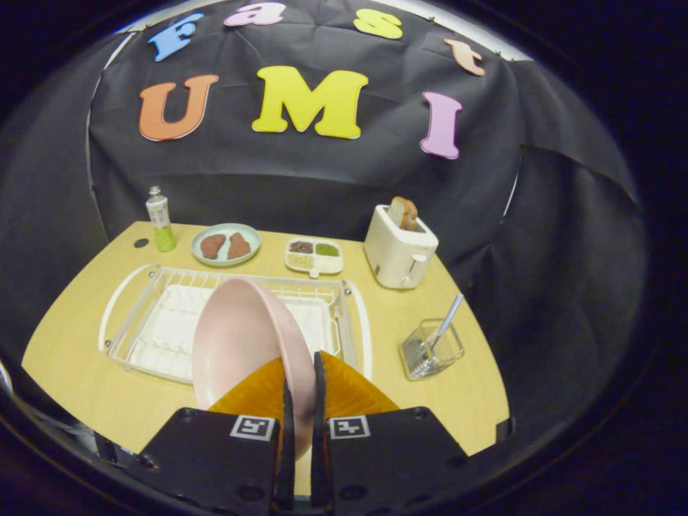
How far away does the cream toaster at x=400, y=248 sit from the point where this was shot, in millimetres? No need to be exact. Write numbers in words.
five hundred forty-four millimetres
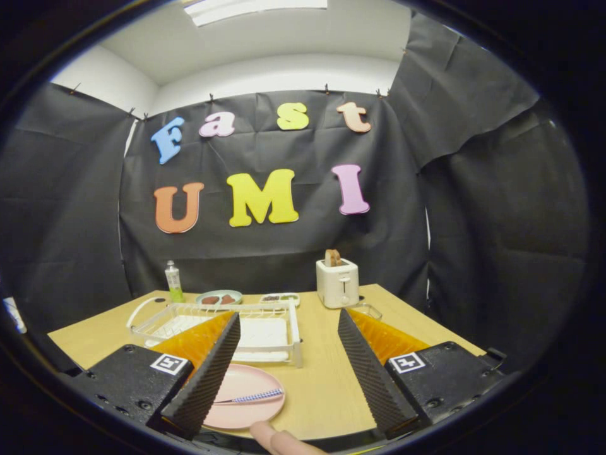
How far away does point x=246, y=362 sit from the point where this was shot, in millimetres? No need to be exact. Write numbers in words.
three hundred twenty-seven millimetres
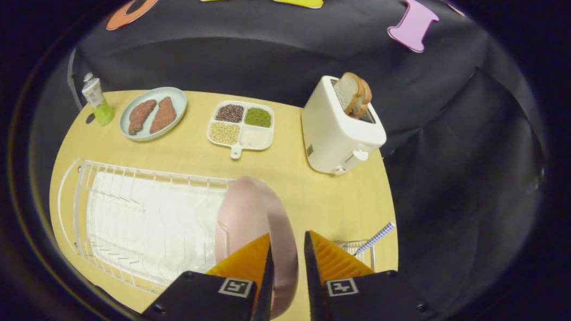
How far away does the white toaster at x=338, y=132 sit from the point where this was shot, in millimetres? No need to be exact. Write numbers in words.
three hundred twenty-two millimetres
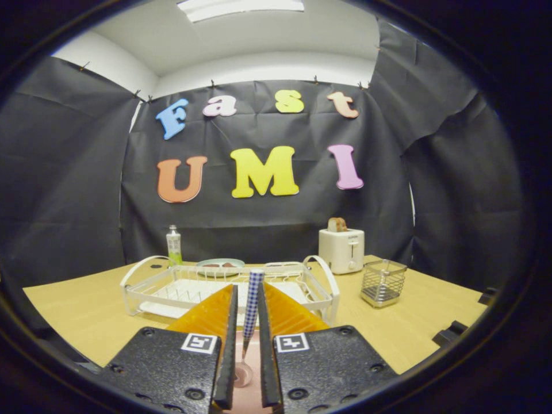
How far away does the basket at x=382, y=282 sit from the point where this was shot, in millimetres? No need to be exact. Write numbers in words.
three hundred twelve millimetres
